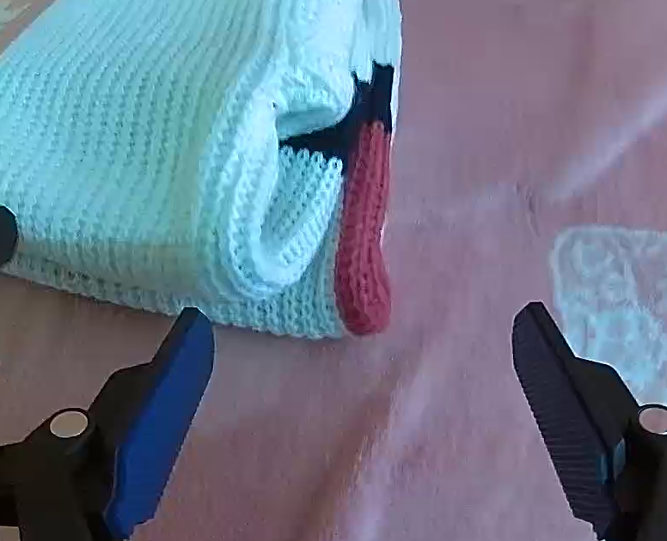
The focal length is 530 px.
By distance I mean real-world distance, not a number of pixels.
point (159,464) distance from point (406,214) - 16.0cm
straight-line distance point (52,308) to point (330,326) - 11.5cm
nearest to cam (point (497,230)|point (339,310)) - point (339,310)
point (330,326) distance to camera - 17.8cm
greater camera distance (point (406,214), point (361,459)) - point (406,214)
